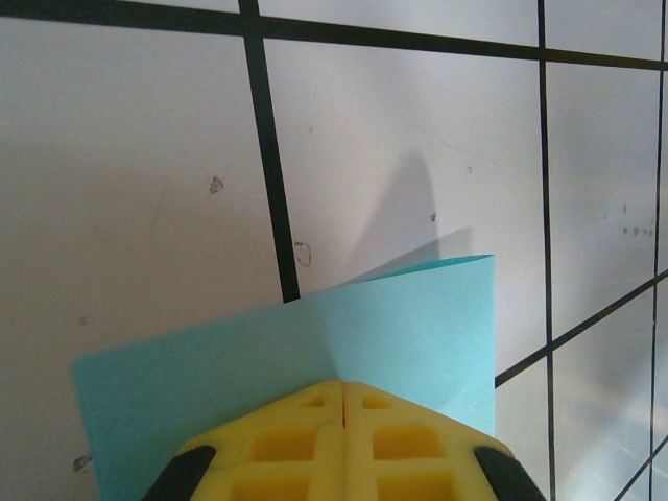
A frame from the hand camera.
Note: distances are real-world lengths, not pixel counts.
**need distance pixel (616, 93) to pixel (598, 339)**
10.0 cm

**Please verify whether the lens is less than 16 cm from pixel (269, 109).**
yep

**I need to know if pixel (598, 339) is closer than 40 cm to the camera.**
yep

**How far off is pixel (342, 281) from pixel (189, 198)?**
3.8 cm

**Estimate the real-world distance between pixel (269, 109) and pixel (582, 366).**
16.1 cm

